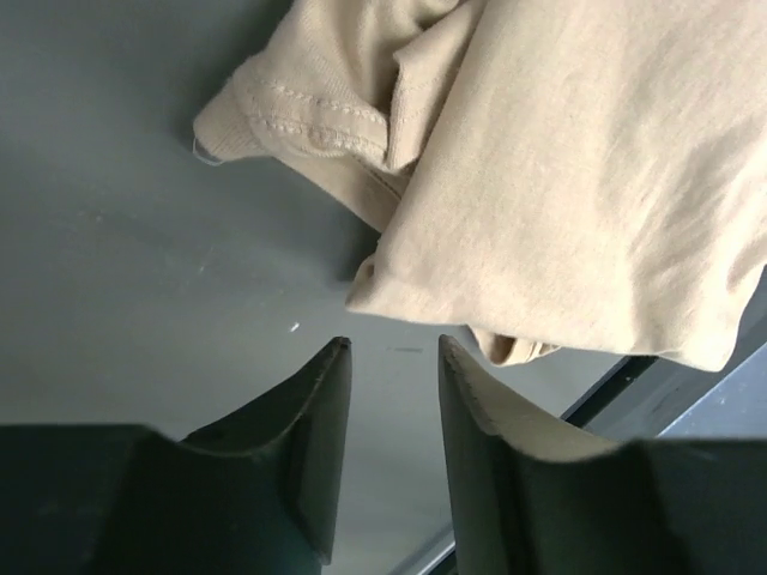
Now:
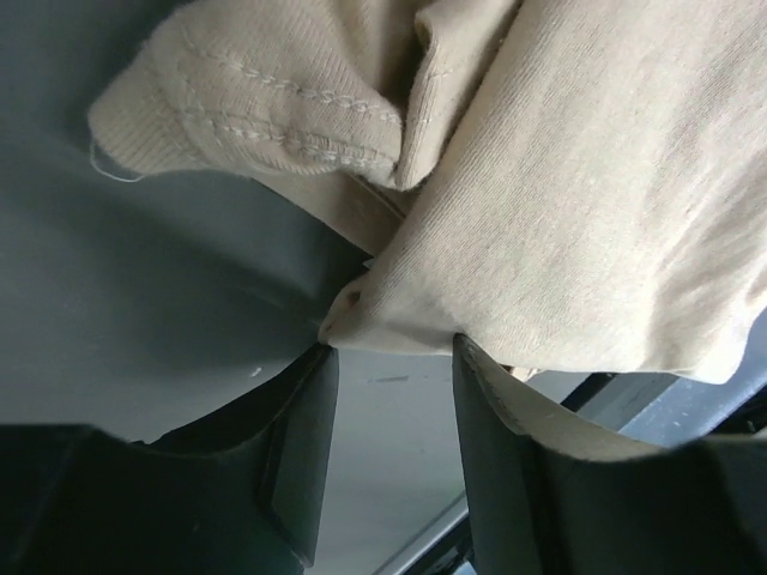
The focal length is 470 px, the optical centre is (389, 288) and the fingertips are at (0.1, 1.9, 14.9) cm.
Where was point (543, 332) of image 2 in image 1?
[527, 302]
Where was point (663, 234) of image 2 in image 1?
[623, 219]
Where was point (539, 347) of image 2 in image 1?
[527, 317]
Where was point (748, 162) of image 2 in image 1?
[687, 157]
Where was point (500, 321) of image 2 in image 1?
[489, 291]
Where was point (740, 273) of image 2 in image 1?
[702, 256]
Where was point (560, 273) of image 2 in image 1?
[530, 246]
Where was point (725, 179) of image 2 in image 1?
[670, 172]
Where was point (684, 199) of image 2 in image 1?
[636, 188]
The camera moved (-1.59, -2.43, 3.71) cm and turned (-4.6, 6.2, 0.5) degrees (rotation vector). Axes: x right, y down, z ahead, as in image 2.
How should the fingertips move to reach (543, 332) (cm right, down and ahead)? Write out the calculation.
Same point in image 1: (527, 302)
Lens distortion: small
With the camera's turn undone = (527, 302) rotated by (4.6, -6.2, -0.5) degrees = (473, 263)
Parallax in x = 473 − 543 = -70 px
Pixels from centre = 473 − 389 = 84 px
Depth = (focal length × move right − pixels from centre × move ahead) ÷ parallax = (470 × (-1.59) − 84 × 3.71) ÷ (-70) = (-747.3 − 311.64) ÷ (-70) = -1058.94 ÷ (-70) = 15.1 cm
Right of the camera = (x − centre x) × depth ÷ focal length = (543 − 389) × 15.1 ÷ 470 = 4.9 cm
Down from the camera = (y − centre y) × depth ÷ focal length = (332 − 288) × 15.1 ÷ 470 = 1.4 cm
Offset = (right, down, depth) − fingertips = (4.9, 1.4, 15.1) − (0.1, 1.9, 14.9) = (4.8, -0.5, 0.2) cm
Between the fingers? maybe
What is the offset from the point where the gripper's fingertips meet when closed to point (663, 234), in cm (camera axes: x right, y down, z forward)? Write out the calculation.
Same point in image 1: (623, 219)
Lens distortion: small
With the camera's turn undone = (623, 219) rotated by (4.6, -6.2, -0.5) degrees = (565, 182)
Parallax in x = 565 − 663 = -98 px
Pixels from centre = 565 − 389 = 176 px
Depth = (focal length × move right − pixels from centre × move ahead) ÷ parallax = (470 × (-1.59) − 176 × 3.71) ÷ (-98) = (-747.3 − 652.96) ÷ (-98) = -1400.26 ÷ (-98) = 14.3 cm
Right of the camera = (x − centre x) × depth ÷ focal length = (663 − 389) × 14.3 ÷ 470 = 8.3 cm
Down from the camera = (y − centre y) × depth ÷ focal length = (234 − 288) × 14.3 ÷ 470 = -1.6 cm
Offset = (right, down, depth) − fingertips = (8.3, -1.6, 14.3) − (0.1, 1.9, 14.9) = (8.2, -3.5, -0.6) cm
Between the fingers? no
